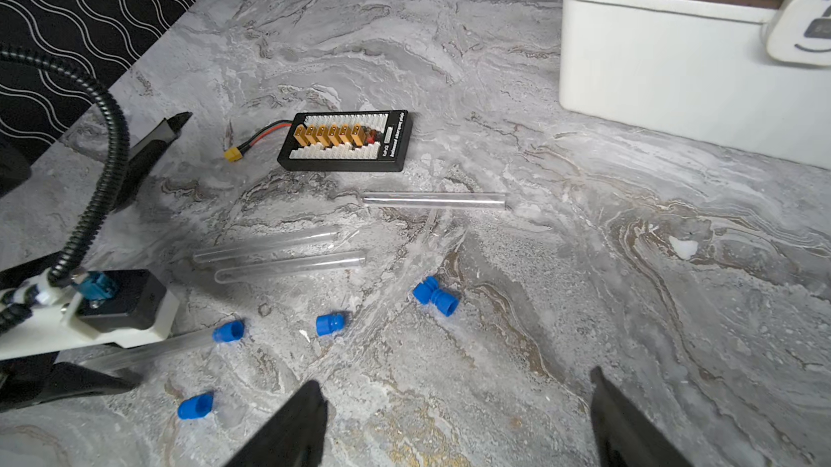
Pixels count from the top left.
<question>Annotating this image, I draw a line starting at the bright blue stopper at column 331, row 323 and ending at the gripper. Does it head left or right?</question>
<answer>Right.</answer>
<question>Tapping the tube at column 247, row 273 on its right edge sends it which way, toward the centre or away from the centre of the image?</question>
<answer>Away from the centre.</answer>
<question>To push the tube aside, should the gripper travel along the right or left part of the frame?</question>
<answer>Left.</answer>
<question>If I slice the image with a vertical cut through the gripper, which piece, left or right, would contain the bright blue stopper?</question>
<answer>Left.</answer>
